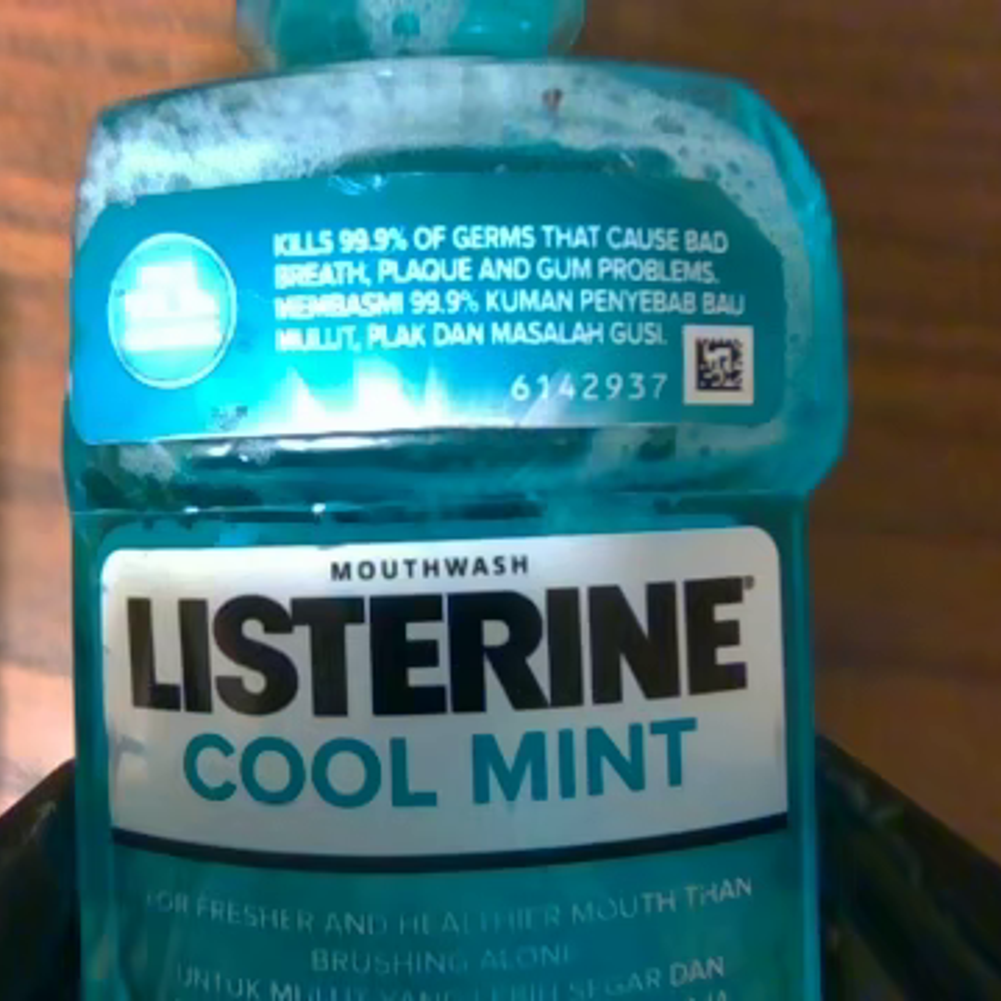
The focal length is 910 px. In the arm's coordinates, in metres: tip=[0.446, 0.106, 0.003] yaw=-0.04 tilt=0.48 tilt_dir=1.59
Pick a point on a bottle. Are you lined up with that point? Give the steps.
Bottle: at (454, 412)
Where the gripper would land: (403, 827)
Offset right in the picture ≈ 0.004 m
Offset up in the picture ≈ 0.039 m
Picture right, in the arm's axes = (cos(yaw), sin(yaw)) = (cos(-0.04), sin(-0.04)) = (0.999, -0.040)
Picture up, in the arm's axes = (-sin(yaw), cos(yaw)) = (0.040, 0.999)
Move = offset right × picture right + offset up × picture up = 0.004 × (0.999, -0.040) + 0.039 × (0.040, 0.999) = (0.006, 0.039) m
Target = tip + move = (0.446, 0.106) + (0.006, 0.039) = (0.452, 0.145) m
Length of the move = √(0.006² + 0.039²) = 0.039 m
Lined up (within 0.02 m)? 0.039 ≥ 0.02, so no
